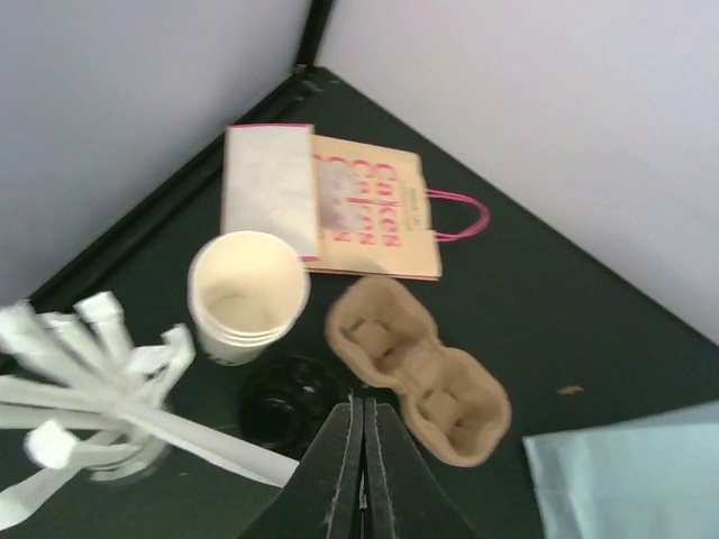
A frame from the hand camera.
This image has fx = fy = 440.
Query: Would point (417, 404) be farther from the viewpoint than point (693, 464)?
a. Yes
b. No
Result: a
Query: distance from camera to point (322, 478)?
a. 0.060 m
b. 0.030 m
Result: a
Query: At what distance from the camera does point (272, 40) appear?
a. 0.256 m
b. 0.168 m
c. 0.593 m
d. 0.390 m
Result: c
